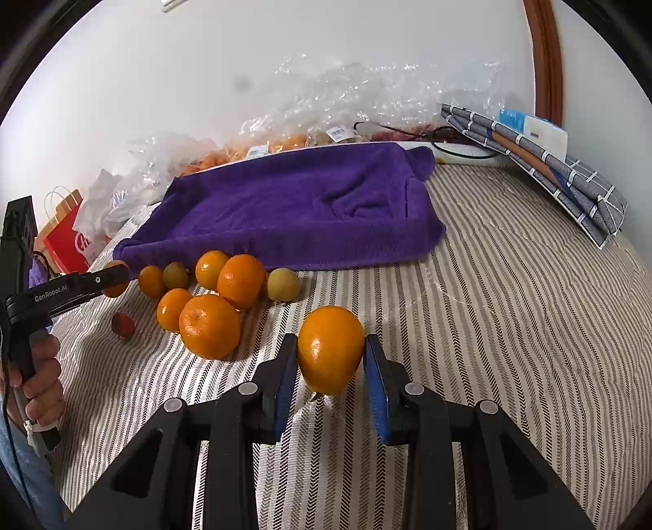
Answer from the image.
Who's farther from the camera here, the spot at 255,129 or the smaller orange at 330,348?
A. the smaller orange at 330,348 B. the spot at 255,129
B
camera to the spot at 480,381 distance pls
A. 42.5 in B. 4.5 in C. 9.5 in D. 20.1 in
B
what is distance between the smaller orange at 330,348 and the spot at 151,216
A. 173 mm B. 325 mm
B
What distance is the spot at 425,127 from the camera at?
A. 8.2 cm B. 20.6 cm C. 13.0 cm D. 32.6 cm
D
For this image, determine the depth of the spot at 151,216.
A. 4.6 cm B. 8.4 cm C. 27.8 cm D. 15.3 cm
C
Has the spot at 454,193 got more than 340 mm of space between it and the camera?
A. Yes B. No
B
